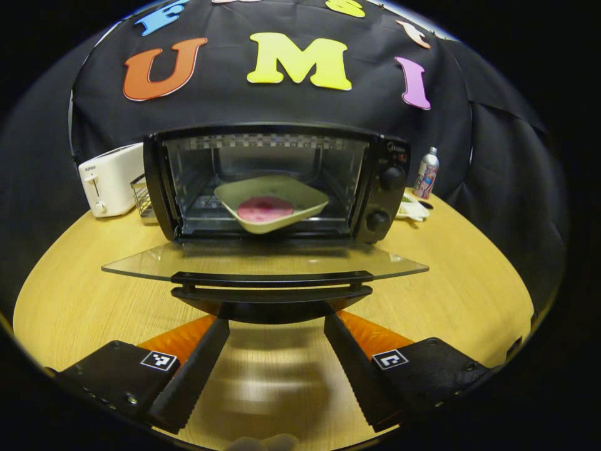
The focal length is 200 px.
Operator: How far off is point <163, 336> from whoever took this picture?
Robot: It's roughly 3.2 in from the lens.
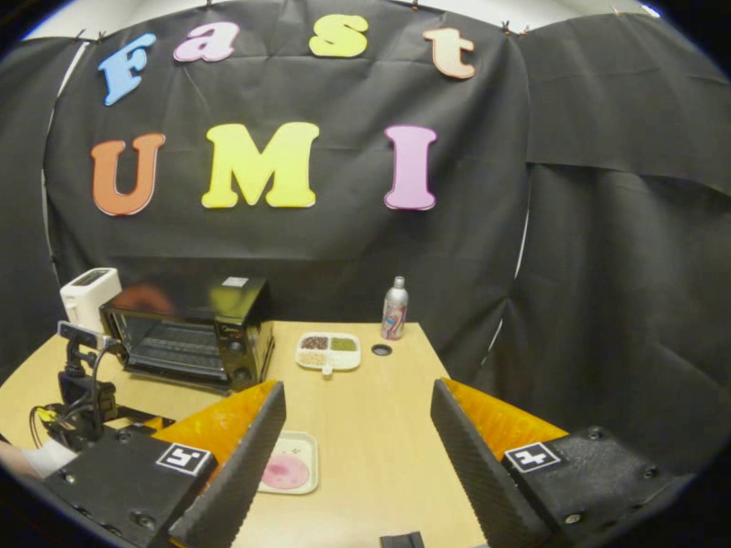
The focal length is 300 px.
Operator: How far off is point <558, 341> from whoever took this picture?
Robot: It's roughly 28.5 in from the lens.
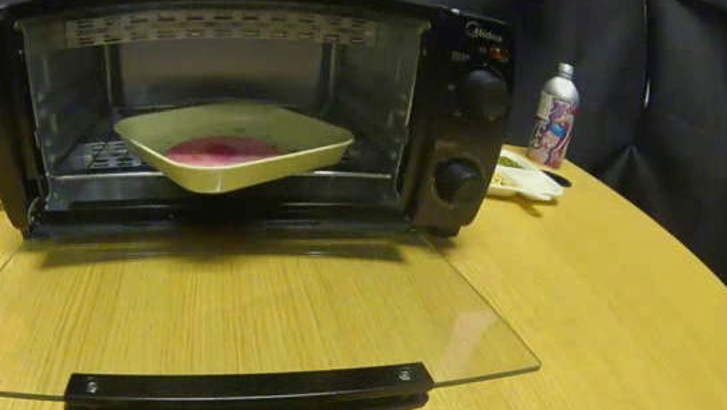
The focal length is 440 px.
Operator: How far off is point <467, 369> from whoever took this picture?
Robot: It's roughly 8.3 in from the lens.
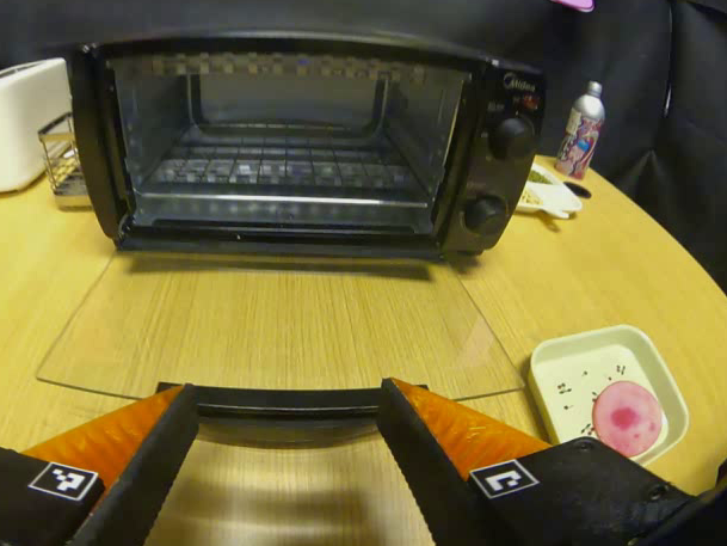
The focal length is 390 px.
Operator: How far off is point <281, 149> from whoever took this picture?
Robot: It's roughly 14.7 in from the lens.
